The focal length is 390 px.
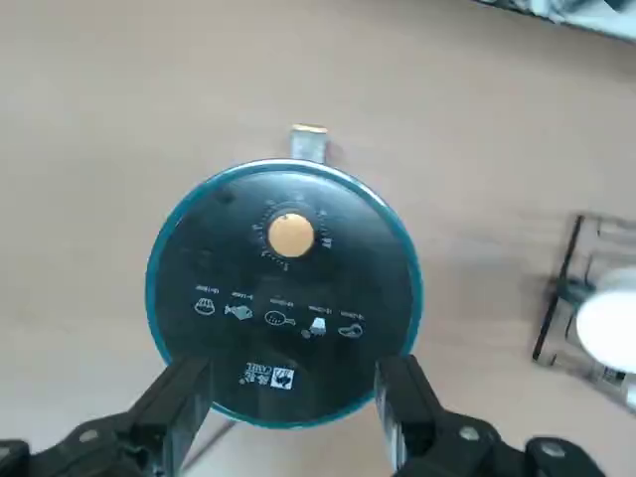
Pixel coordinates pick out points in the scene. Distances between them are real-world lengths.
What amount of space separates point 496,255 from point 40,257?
2.156 ft

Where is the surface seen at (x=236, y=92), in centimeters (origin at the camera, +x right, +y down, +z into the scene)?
(-11.6, -20.4, 52.1)

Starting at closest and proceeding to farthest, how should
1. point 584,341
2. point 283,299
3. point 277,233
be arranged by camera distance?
point 277,233 < point 283,299 < point 584,341

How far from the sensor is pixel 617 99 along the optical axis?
51.6 cm

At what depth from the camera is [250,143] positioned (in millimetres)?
529

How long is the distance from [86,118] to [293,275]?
17.15 inches

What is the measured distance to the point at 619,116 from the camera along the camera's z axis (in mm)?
519

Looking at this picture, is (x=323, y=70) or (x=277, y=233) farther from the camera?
(x=323, y=70)

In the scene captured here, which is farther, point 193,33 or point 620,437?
point 620,437

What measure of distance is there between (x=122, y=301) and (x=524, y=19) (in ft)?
2.233

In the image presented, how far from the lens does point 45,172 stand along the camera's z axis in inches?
21.14

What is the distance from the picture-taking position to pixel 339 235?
0.281 meters

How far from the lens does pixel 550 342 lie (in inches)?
21.91

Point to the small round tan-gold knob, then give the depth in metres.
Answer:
(290, 235), 0.260 metres

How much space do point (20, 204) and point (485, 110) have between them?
0.665 m

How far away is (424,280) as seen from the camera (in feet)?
1.807

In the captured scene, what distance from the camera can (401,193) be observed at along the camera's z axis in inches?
21.08

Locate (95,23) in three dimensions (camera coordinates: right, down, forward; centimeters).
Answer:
(-30.2, -29.5, 51.1)
